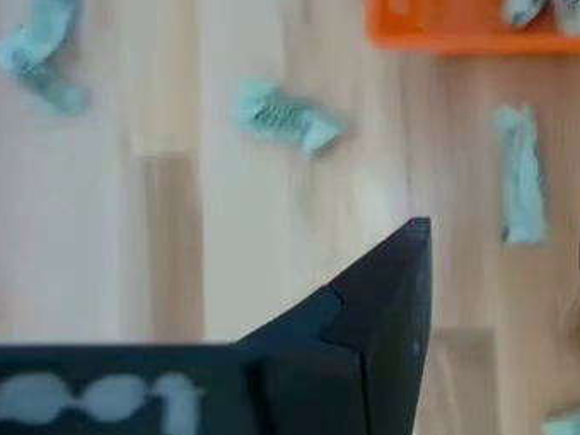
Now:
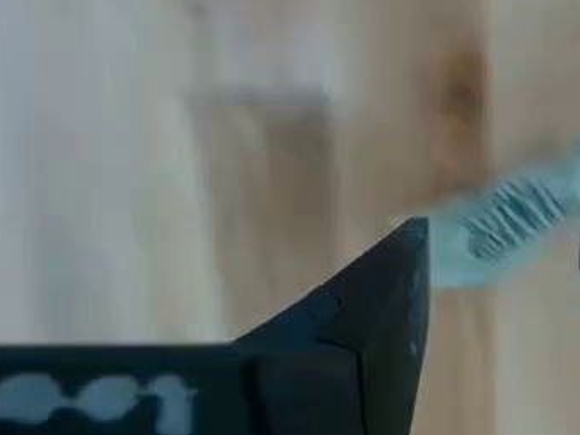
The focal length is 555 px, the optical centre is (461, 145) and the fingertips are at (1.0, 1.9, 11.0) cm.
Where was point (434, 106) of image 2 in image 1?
[562, 347]
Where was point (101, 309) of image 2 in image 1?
out of view
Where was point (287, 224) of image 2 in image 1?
[465, 416]
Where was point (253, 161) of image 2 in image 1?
[443, 375]
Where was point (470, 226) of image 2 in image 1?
out of view
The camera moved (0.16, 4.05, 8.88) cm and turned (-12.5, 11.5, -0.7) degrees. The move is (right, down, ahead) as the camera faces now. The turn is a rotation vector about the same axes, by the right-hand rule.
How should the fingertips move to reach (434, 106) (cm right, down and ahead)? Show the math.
Match in image 1: (562, 347)
Lens distortion: small
With the camera's turn undone = (562, 347) rotated by (12.5, -11.5, 0.7) degrees = (445, 216)
Parallax in y = 216 - 106 = 110 px
Pixels from centre = 216 - 145 = 71 px
Depth = (focal length * move down - pixels from centre * move ahead) / parallax = (555 * 4.05 - 71 * 8.88) / 110 = (2247.75 - 630.48) / 110 = 1617.27 / 110 = 14.7 cm
Right of the camera = (x - centre x) * depth / focal length = (434 - 461) * 14.7 / 555 = -0.7 cm
Down from the camera = (y - centre y) * depth / focal length = (106 - 145) * 14.7 / 555 = -1.0 cm
From the fingertips = (right, down, depth) - fingertips = (-0.7, -1.0, 14.7) - (1.0, 1.9, 11.0) = (-1.7, -2.9, 3.7) cm
Between the fingers? no
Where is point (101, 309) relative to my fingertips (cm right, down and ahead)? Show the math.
Match in image 1: out of view, so can't triangulate
Depth: about 15.6 cm
Right of the camera: about -10.3 cm
Down from the camera: about 4.7 cm
From the fingertips = (right, down, depth) - fingertips = (-10.3, 4.7, 15.6) - (1.0, 1.9, 11.0) = (-11.3, 2.8, 4.6) cm
Between the fingers? no
